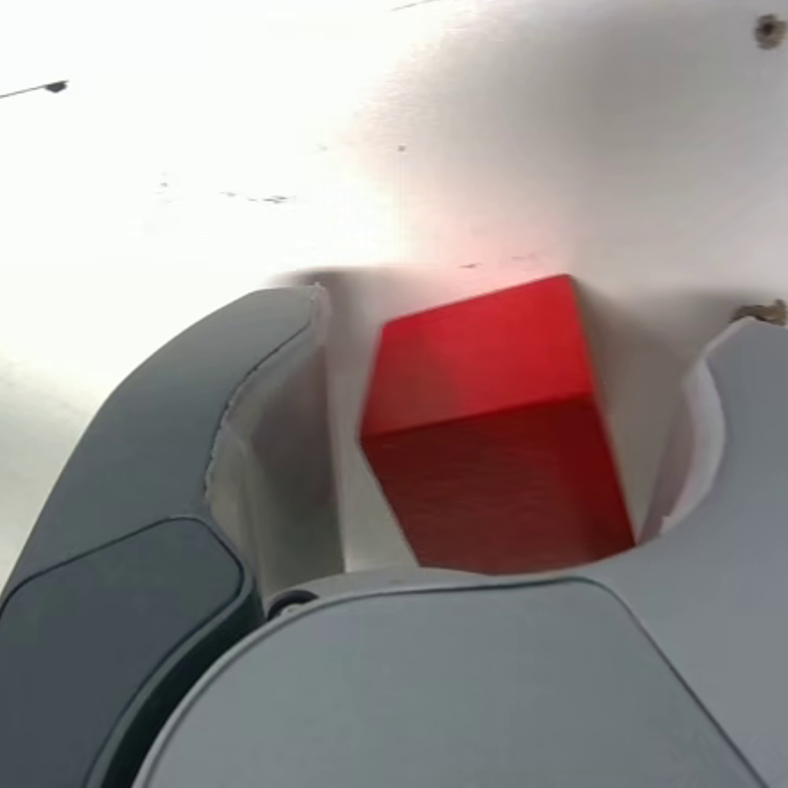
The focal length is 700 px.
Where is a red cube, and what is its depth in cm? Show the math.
Location: (481, 428)
Edges: (373, 467), (598, 412)
Span in the image = sqrt((598 - 373)^2 + (467 - 412)^2) = 232 px
Actual span ≈ 4.0 cm
Depth = focal length * actual span / span in the image = 700 * 4.0 / 232 = 12.1 cm
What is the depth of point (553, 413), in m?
0.114
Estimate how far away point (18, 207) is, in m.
0.155
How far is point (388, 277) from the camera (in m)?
0.147
